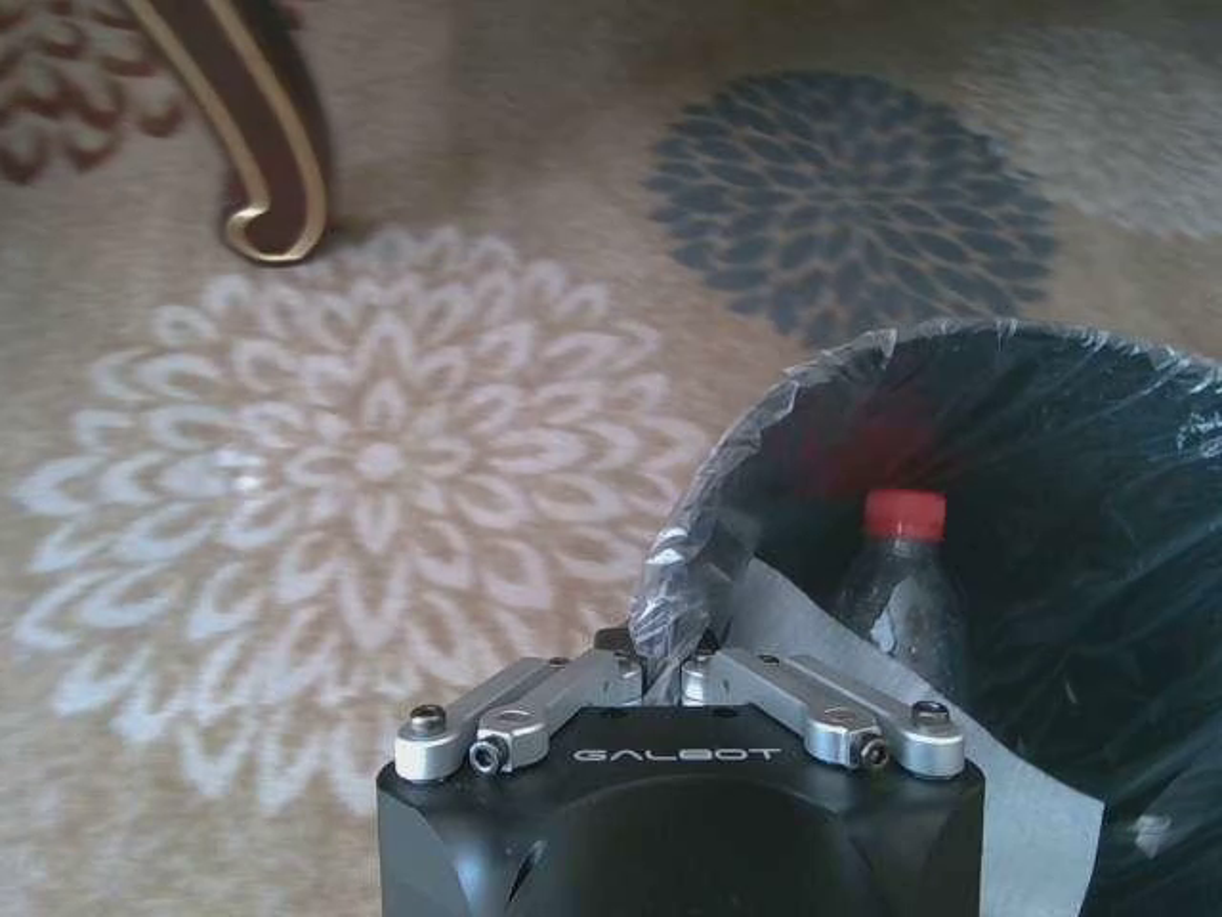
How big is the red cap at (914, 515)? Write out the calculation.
True span ≈ 2.5 cm
Opposite edges: (865, 512), (943, 517)
Apparent span = √((943 - 865)² + (517 - 512)²) = 78 px
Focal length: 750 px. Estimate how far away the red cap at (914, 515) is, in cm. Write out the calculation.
Depth = focal length · true span / apparent span = 750 · 2.5 / 78 = 24.0 cm
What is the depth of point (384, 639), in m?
0.461
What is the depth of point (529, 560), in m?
0.493
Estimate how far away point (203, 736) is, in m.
0.426
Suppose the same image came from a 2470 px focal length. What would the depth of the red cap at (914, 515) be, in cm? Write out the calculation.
Depth = focal length · true span / apparent span = 2470 · 2.5 / 78 = 79.2 cm
